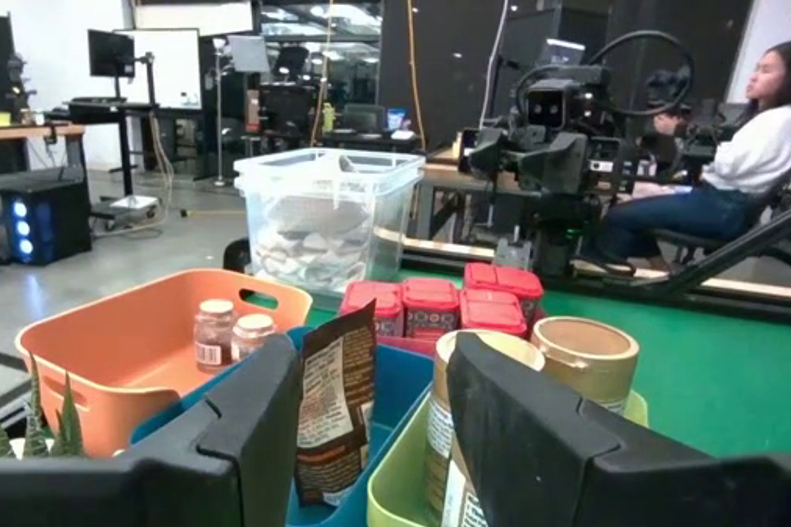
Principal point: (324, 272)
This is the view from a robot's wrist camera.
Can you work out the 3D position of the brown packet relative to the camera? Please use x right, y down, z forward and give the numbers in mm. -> [8, 36, 260]
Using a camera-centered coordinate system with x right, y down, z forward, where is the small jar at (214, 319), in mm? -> [-96, 40, 442]
